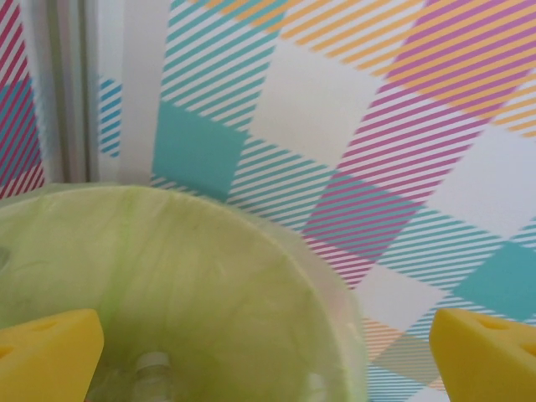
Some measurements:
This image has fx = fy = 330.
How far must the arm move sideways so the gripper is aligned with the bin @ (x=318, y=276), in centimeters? 4.1 cm to the right
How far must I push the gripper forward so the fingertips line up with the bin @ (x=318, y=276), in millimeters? 128 mm
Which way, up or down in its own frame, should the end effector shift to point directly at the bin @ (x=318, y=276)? down
